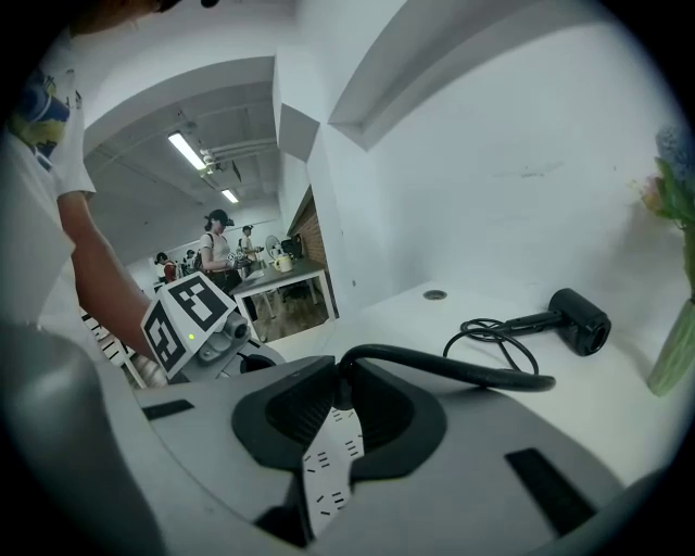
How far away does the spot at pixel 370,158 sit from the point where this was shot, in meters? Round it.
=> Roughly 0.66 meters
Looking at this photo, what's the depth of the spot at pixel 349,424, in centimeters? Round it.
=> Roughly 14 centimeters
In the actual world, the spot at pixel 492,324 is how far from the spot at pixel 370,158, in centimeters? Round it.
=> Roughly 78 centimeters
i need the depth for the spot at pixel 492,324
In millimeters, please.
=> Roughly 257 millimeters
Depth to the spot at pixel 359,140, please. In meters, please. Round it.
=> Roughly 0.65 meters
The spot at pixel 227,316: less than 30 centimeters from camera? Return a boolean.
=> True
